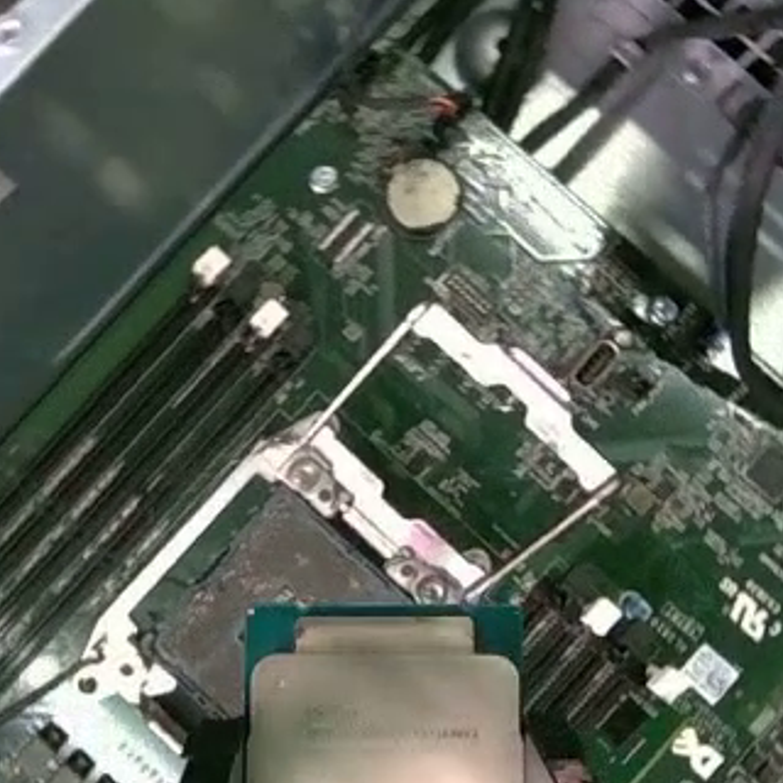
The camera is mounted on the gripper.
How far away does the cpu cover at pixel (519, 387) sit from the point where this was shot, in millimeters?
about 268 millimeters
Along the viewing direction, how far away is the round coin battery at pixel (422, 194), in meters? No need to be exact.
about 0.27 meters
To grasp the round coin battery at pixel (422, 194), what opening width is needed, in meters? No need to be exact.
about 0.02 meters
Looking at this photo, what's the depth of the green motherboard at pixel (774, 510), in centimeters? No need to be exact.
about 27 centimeters
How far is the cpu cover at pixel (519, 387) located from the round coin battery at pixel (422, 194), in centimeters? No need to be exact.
about 6 centimeters
